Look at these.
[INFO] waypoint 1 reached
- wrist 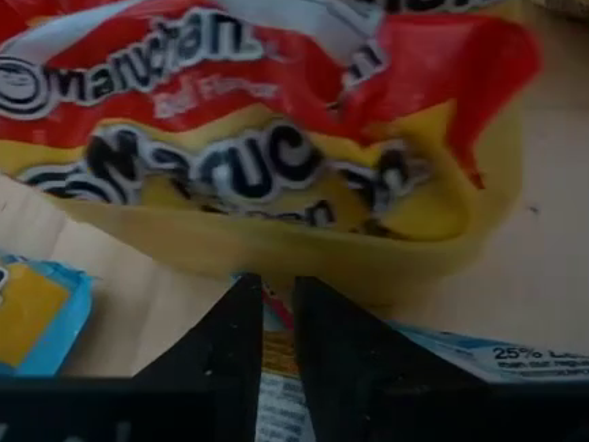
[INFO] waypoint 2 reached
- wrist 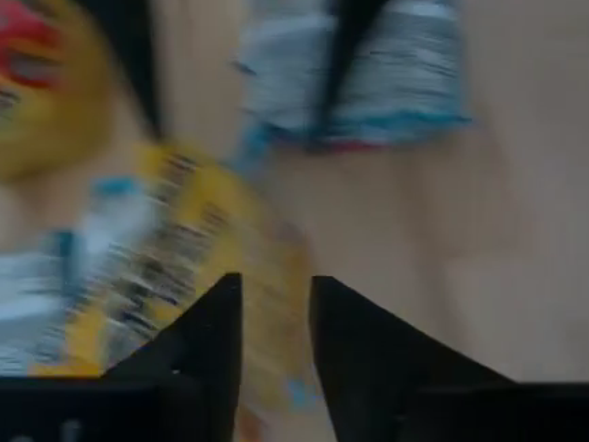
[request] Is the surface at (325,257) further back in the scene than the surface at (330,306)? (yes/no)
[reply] yes
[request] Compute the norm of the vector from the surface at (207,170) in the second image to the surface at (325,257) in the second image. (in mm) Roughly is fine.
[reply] 95
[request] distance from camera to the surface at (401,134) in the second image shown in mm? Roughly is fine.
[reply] 248
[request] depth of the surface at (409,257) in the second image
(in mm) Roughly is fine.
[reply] 247
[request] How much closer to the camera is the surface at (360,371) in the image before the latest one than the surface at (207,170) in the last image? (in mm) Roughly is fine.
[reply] 123
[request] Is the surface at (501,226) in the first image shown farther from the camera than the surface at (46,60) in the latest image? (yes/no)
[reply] no
